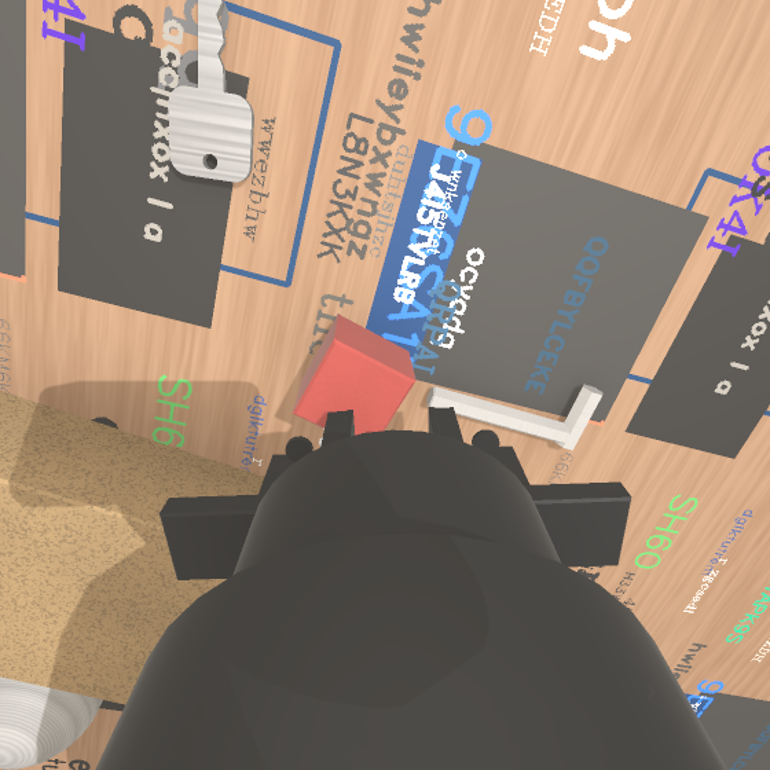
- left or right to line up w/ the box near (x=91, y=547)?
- left
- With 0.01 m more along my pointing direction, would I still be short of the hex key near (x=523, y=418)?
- yes
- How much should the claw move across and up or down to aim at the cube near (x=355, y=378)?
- left: 0.010 m, up: 0.013 m
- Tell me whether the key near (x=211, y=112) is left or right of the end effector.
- left
